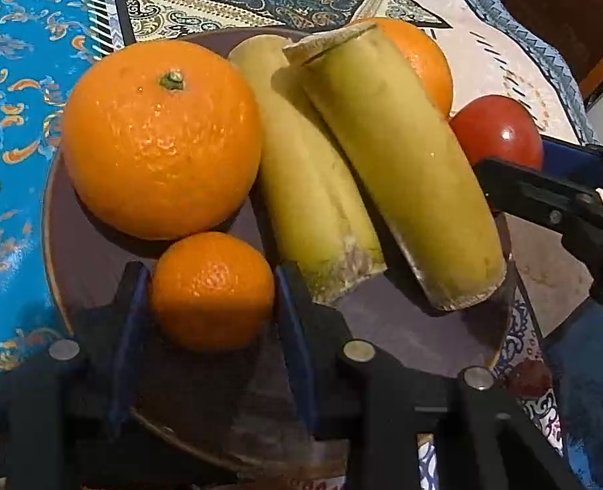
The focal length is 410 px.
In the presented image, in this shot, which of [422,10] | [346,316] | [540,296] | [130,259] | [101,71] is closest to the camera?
[101,71]

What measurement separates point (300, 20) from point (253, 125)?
159 millimetres

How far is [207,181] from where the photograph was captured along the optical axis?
0.366ft

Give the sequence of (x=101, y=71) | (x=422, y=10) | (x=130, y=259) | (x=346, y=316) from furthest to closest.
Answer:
(x=422, y=10), (x=346, y=316), (x=130, y=259), (x=101, y=71)

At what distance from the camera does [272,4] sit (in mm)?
236

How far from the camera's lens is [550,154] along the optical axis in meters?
0.166

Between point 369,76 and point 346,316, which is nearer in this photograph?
point 369,76

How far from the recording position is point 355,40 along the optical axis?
11.5cm

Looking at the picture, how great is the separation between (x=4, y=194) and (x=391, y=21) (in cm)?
17.4

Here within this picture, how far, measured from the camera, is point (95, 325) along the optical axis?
8.1 cm

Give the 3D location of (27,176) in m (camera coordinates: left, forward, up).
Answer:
(0.102, 0.126, 0.023)

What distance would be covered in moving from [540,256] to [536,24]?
1922 millimetres

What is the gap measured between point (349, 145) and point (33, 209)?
114 millimetres

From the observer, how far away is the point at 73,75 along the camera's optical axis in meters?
0.155

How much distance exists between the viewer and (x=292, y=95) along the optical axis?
141 mm

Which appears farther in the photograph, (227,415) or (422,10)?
(422,10)

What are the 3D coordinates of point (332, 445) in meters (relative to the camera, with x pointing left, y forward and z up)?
(-0.013, 0.125, -0.067)

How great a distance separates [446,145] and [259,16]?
164 mm

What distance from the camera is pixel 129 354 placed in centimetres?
8.0

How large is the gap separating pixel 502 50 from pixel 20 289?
1.201 ft

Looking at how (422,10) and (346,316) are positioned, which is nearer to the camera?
(346,316)

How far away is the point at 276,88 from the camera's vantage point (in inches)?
5.58

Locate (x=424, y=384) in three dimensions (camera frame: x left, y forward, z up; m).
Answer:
(-0.026, 0.078, -0.029)
